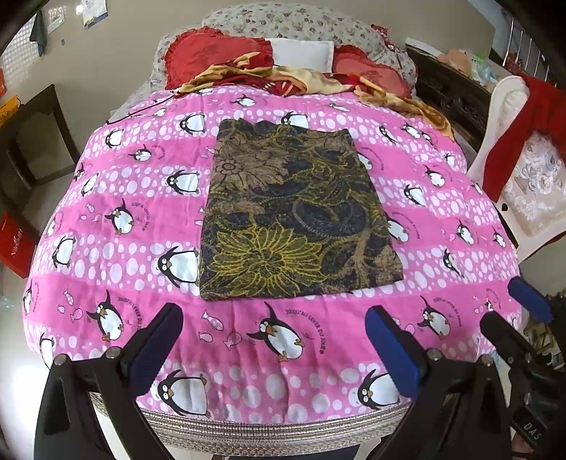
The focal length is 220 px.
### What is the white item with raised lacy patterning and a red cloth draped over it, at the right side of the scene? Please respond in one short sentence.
It is a white chair.

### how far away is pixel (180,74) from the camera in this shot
Approximately 638 millimeters

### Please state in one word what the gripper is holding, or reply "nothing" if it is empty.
Nothing

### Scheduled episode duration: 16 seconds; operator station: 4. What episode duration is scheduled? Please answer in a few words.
16 seconds

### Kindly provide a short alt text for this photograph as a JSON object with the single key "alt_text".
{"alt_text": "A dark cloth with a yellow floral pattern lies on a pink penguin-print bed cover, with red cushions at the far end."}

